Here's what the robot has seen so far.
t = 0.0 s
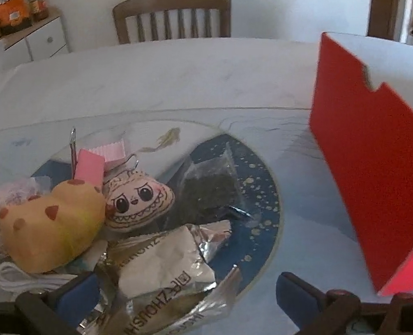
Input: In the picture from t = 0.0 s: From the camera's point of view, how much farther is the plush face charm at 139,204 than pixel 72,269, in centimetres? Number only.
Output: 3.8
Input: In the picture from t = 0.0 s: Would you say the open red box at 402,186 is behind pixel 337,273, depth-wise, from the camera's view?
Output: no
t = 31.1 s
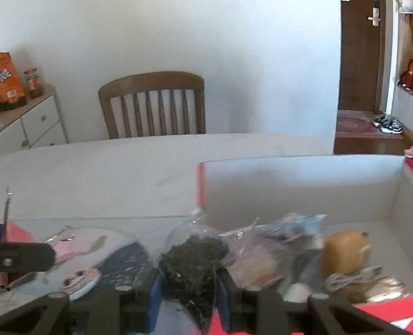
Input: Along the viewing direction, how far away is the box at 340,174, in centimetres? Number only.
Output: 36.5
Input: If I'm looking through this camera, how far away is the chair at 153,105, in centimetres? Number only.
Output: 132.9
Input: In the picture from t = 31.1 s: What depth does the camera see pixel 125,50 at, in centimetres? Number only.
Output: 121.3
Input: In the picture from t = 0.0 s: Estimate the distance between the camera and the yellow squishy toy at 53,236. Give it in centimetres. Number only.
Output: 15.5
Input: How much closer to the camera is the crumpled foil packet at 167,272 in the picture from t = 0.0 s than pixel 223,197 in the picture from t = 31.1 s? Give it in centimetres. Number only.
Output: 23.4
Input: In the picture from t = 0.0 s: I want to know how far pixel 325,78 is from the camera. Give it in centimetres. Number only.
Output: 26.4
